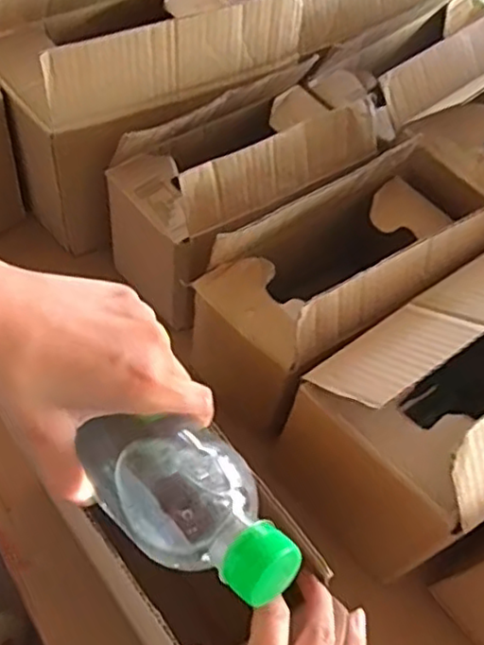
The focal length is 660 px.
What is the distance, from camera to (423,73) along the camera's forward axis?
592 millimetres

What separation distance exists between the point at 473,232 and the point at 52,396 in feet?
1.085

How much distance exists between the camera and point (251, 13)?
1.737 feet

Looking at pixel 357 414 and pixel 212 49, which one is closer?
pixel 357 414

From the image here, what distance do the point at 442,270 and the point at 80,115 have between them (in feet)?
0.961

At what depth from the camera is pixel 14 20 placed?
552mm

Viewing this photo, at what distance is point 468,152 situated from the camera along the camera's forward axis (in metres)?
0.545

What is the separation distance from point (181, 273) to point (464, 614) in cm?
33.5

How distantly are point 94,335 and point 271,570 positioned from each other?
0.127 m

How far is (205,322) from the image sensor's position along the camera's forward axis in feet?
1.734

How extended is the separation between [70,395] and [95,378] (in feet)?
0.047

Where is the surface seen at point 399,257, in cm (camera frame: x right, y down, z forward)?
(10.5, -4.3, 46.2)

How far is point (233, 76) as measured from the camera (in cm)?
56.4

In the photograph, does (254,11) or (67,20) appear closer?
(254,11)

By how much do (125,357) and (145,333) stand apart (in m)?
0.018

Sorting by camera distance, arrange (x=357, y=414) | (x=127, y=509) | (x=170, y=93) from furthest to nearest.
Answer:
1. (x=170, y=93)
2. (x=357, y=414)
3. (x=127, y=509)

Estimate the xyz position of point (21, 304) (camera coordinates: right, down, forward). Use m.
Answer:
(-0.096, -0.008, 0.282)

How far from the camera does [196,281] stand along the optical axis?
1.601ft

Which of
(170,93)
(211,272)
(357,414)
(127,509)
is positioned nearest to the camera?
(127,509)

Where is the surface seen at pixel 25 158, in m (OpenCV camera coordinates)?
(-0.190, -0.142, 0.576)

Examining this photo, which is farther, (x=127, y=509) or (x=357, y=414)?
(x=357, y=414)

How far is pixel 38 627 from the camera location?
1.592 ft

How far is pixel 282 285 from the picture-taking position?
0.560 meters
